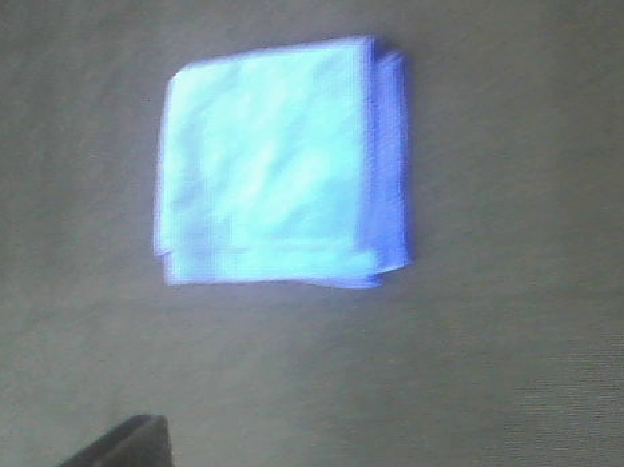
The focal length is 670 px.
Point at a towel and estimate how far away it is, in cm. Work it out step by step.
Pixel: (283, 151)
Endpoints: (282, 48), (282, 279)
Size in pixels = 279 - 48 = 231 px
True size ≈ 15.4 cm
Depth = focal length · true size / size in pixels = 670 · 15.4 / 231 = 44.7 cm
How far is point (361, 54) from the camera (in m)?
0.421
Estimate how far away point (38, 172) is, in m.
0.551
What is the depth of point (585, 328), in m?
0.389
